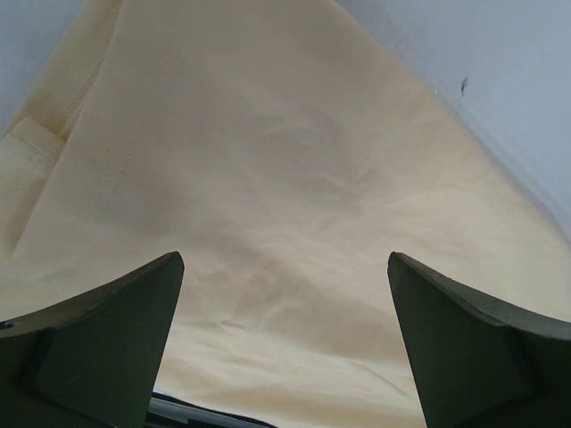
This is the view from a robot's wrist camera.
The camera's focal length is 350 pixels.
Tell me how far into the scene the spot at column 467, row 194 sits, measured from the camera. 17.7 centimetres.
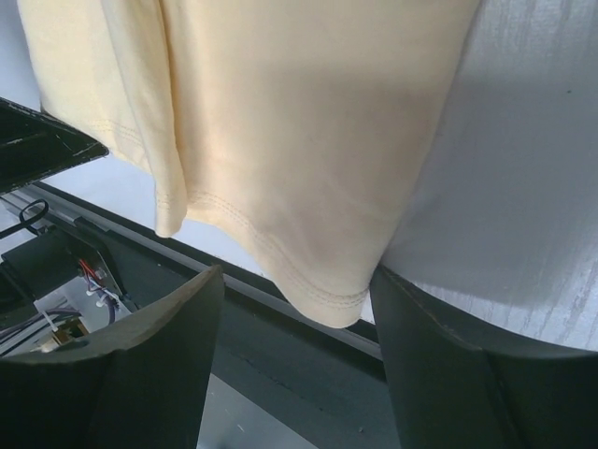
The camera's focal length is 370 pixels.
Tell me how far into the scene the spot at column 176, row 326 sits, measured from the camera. 9.3 centimetres.
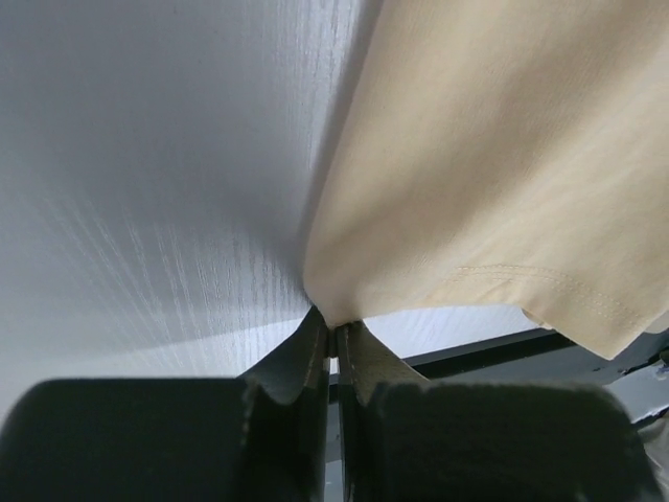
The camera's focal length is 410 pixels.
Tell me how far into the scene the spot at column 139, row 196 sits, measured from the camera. 9.1 centimetres.
